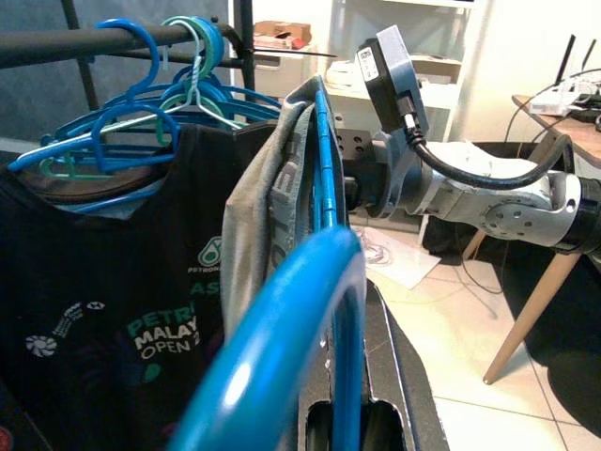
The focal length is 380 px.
From where the picture was taken, the spot at [190, 267] is about 369 millimetres away.
In this image, the depth of the spot at [346, 419] is roughly 65 millimetres.
The distance from the camera to the spot at [224, 125] is 379 millimetres.
